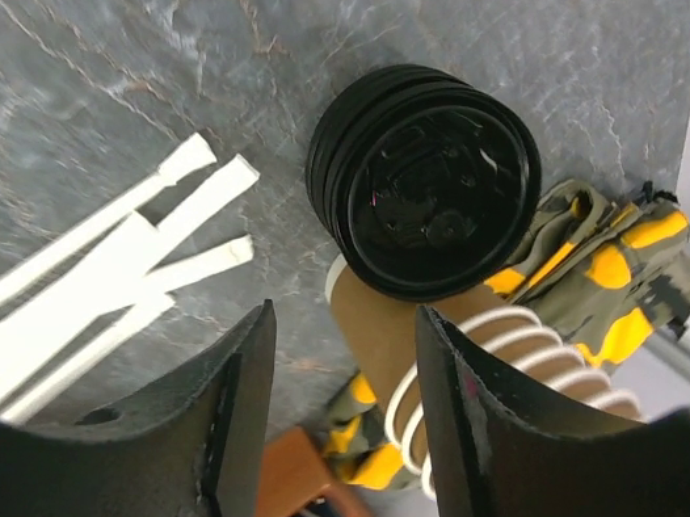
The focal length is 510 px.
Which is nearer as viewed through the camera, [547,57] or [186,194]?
[186,194]

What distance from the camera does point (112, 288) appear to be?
21.9 centimetres

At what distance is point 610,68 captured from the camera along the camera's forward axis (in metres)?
0.30

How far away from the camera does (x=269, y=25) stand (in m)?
0.20

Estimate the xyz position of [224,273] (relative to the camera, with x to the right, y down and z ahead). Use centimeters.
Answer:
(-5.9, 0.7, 25.4)

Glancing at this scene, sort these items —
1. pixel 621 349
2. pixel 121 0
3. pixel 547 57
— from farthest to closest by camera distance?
pixel 621 349 > pixel 547 57 > pixel 121 0

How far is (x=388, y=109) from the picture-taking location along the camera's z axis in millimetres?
195

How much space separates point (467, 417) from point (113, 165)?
0.17 meters

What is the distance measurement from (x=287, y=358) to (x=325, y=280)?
5.8 centimetres

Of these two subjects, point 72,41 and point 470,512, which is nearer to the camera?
point 470,512

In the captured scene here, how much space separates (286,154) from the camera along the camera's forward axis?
0.23 metres

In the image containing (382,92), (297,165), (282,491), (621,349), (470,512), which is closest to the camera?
(470,512)

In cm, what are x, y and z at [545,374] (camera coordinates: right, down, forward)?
(7.6, 4.4, 19.5)

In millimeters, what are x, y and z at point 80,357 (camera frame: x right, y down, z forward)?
(-123, 46, 239)

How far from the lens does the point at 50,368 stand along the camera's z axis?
234 mm

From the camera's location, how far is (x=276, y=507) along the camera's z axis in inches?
12.67

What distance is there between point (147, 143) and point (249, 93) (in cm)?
4.5

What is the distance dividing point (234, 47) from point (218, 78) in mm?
13

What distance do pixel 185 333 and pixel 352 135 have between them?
0.14 meters

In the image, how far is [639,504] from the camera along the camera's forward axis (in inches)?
1.59

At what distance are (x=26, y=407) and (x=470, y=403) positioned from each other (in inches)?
9.30

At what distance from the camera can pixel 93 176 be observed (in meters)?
0.20

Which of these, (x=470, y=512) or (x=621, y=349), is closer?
(x=470, y=512)
